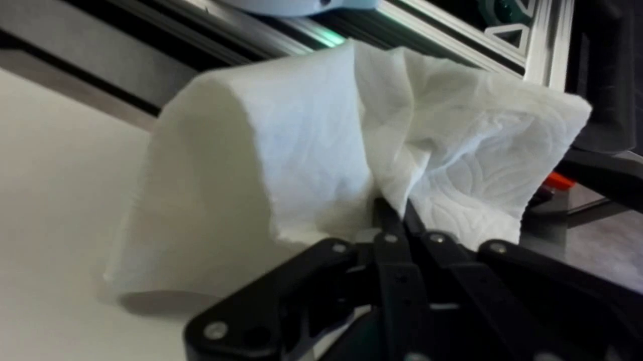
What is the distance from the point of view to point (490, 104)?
0.152m

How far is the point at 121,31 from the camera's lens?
0.234 meters

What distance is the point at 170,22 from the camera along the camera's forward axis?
0.234 metres

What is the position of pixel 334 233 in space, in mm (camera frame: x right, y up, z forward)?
(5, -23, 160)

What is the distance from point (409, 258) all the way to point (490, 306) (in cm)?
3.0

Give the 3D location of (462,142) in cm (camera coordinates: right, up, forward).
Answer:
(5.7, 1.6, 15.2)

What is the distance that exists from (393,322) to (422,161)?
0.088 m

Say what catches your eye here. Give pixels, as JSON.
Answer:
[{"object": "napkin", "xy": [312, 135]}]

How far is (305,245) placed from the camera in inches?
5.91

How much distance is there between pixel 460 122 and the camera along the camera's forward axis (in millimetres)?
152

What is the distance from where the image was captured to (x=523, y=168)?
16.3cm

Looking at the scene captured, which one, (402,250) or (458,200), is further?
(458,200)

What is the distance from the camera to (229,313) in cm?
9.1

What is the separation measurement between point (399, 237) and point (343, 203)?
0.116ft

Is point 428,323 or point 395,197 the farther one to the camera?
point 395,197

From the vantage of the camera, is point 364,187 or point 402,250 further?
point 364,187

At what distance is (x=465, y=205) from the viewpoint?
16.5cm

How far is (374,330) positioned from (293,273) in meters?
0.030
